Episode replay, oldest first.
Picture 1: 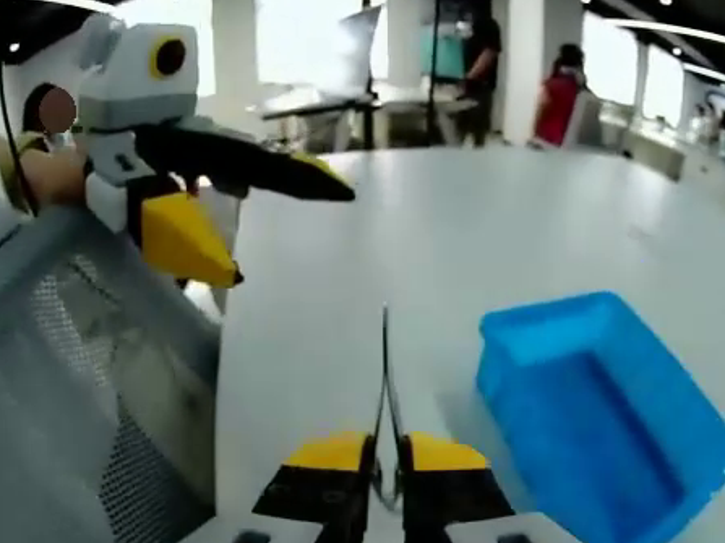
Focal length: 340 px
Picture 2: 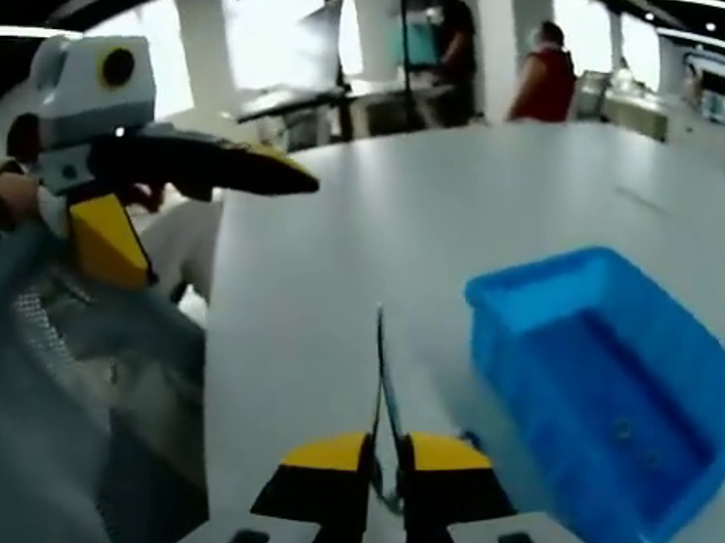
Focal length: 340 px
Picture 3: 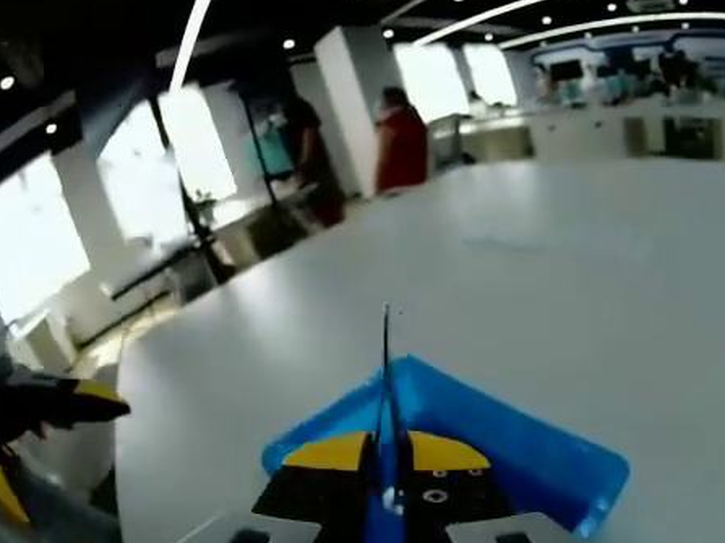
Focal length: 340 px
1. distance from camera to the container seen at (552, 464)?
14 centimetres
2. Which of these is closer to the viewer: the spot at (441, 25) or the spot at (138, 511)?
the spot at (138, 511)
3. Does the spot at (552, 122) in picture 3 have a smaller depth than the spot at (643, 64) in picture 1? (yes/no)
yes
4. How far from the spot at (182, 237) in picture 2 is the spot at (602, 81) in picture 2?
210 centimetres
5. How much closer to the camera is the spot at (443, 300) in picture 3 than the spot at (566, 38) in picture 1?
239 centimetres
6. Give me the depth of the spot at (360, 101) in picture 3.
377 centimetres
